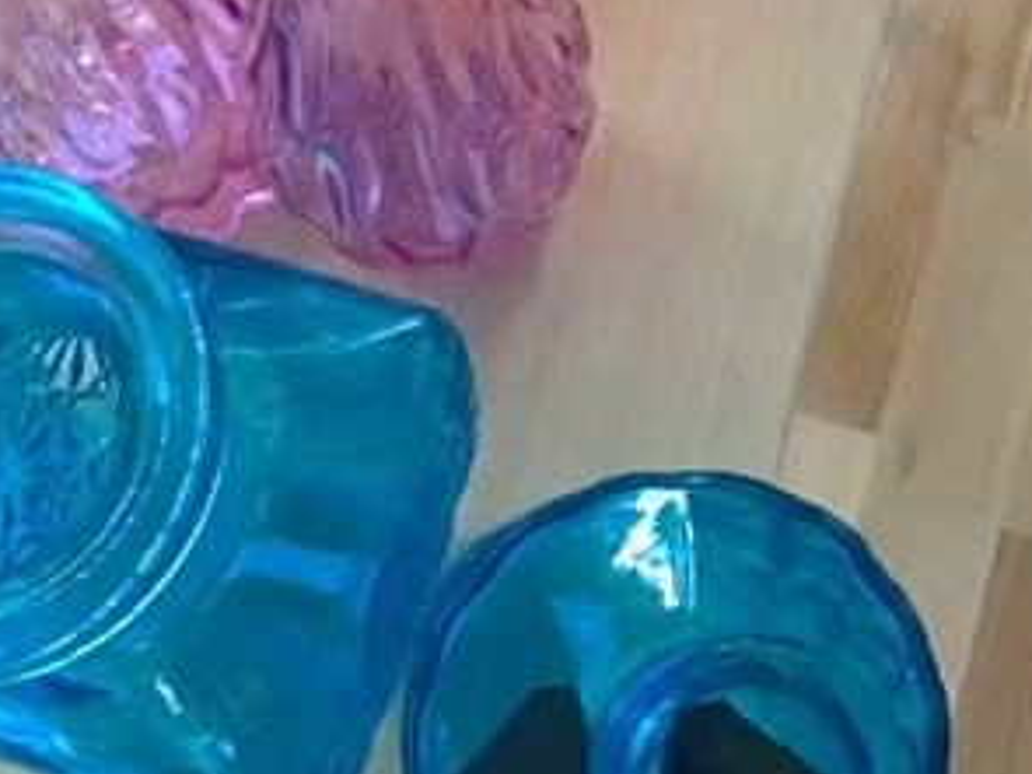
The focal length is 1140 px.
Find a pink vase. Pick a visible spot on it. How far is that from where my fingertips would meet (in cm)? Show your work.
Where the fingertips would meet: at (637, 744), depth ≈ 11.0 cm
Pink vase: at (421, 26), depth ≈ 16.0 cm
Forward = object depth - fingertip depth = 16.0 - 11.0 = 5.0 cm
Right of the fingertips ≈ -2.6 cm
Down from the fingertips ≈ -9.3 cm
Total distance = sqrt(forward^2 + right^2 + down^2) = sqrt(5.0^2 + (-2.6)^2 + (-9.3)^2) = 10.9 cm
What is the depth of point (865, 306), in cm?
37.3
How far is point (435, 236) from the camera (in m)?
0.195
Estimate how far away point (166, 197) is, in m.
0.211
